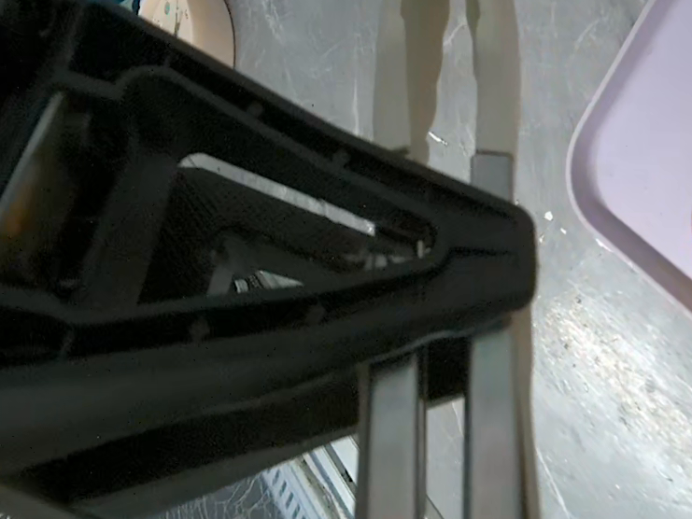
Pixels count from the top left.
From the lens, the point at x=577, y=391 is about 30.6 centimetres away.
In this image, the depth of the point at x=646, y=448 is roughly 27.9 centimetres.
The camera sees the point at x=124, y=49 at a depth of 10.5 centimetres.
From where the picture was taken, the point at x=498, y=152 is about 10.9 centimetres away.
